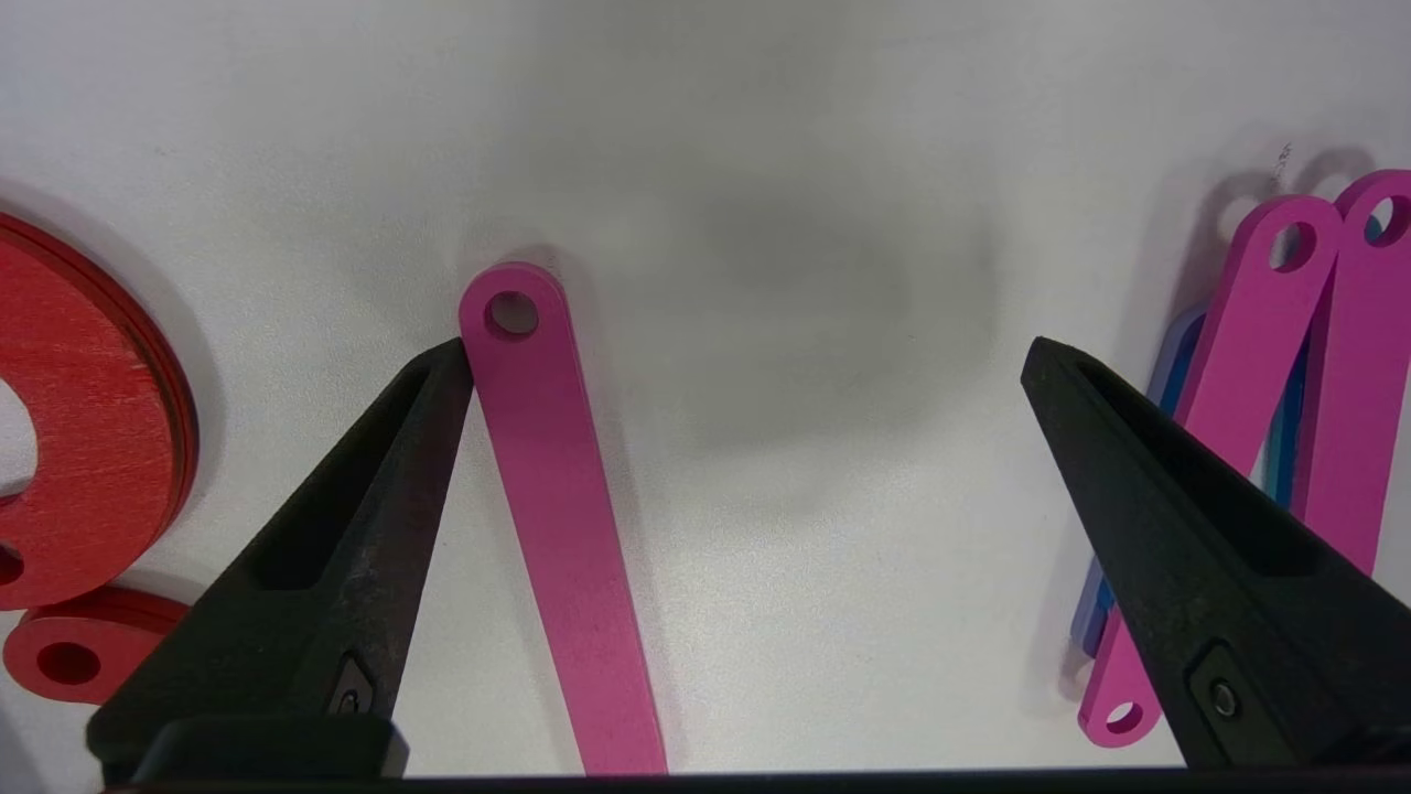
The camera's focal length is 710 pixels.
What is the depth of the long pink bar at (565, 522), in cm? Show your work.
True size ≈ 1.8 cm
Edges: (519, 533), (612, 512)
Size in the image = √((612 − 519)² + (533 − 512)²) = 95 px
Depth = focal length × true size ÷ size in the image = 710 × 1.8 ÷ 95 = 13.5 cm
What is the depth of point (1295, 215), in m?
0.129
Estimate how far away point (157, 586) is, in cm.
13.4
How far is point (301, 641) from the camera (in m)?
0.068
